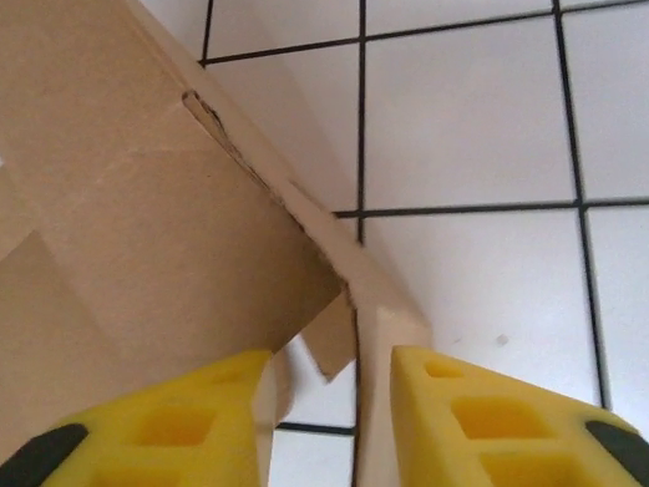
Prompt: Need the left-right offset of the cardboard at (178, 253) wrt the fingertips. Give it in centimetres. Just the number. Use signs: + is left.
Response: 3.3

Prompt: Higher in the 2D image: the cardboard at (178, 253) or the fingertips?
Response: the cardboard at (178, 253)

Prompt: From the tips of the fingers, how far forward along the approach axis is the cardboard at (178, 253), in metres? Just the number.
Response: 0.022

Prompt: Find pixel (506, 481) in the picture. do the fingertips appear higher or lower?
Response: higher

